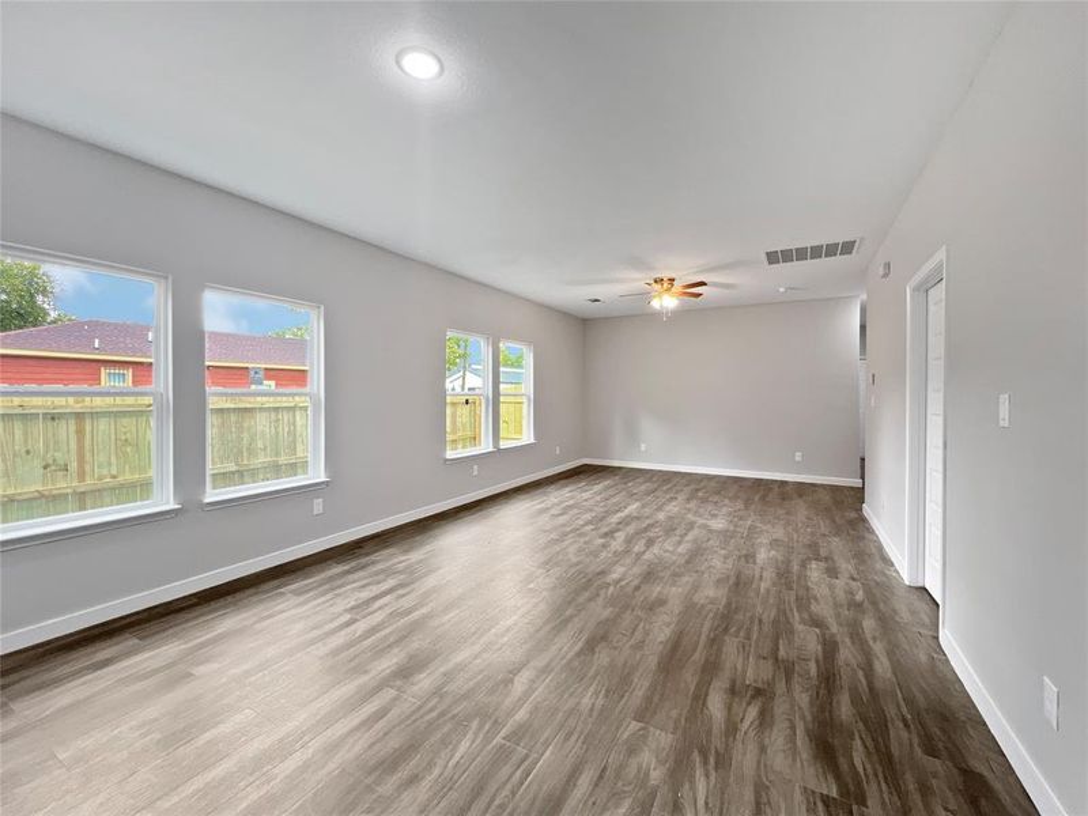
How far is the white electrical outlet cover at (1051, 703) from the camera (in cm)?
137.8
